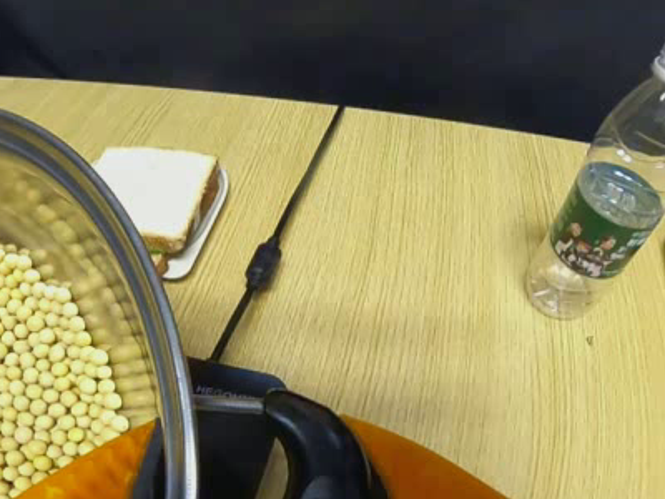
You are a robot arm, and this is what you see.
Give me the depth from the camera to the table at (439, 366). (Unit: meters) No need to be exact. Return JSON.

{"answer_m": 0.35}

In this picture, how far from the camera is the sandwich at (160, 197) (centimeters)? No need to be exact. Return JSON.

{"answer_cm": 37}

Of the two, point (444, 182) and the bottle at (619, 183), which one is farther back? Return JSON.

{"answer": "point (444, 182)"}

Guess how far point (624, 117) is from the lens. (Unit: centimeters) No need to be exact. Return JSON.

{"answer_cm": 26}

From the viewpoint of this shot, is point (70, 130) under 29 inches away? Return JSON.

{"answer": true}

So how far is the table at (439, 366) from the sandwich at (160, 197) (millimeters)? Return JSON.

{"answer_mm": 235}

